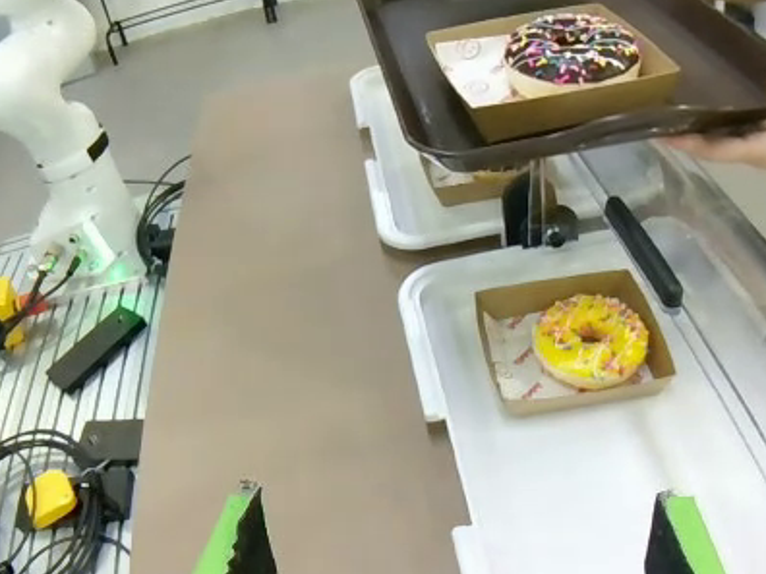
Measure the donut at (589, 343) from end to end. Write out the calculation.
Real size ~ 9.4 cm
Edge pixels: (532, 343), (647, 343)
Apparent size = 647 - 532 = 115 px
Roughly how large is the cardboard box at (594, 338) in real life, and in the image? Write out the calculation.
Real size ~ 14.8 cm
Edge pixels: (486, 355), (660, 328)
Apparent size = sqrt((660 - 486)**2 + (355 - 328)**2) = 176 px
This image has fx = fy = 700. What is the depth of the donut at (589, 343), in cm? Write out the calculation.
Depth = focal length * real size / apparent size = 700 * 9.4 / 115 = 57.2 cm
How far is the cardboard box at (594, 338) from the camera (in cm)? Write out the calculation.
Depth = focal length * real size / apparent size = 700 * 14.8 / 176 = 58.9 cm
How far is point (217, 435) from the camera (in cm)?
58.3
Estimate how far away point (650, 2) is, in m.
0.583
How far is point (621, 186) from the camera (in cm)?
45.3
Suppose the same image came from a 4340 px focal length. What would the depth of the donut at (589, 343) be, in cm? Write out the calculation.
Depth = focal length * real size / apparent size = 4340 * 9.4 / 115 = 354.7 cm
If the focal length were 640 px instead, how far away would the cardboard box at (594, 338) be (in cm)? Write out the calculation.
Depth = focal length * real size / apparent size = 640 * 14.8 / 176 = 53.8 cm
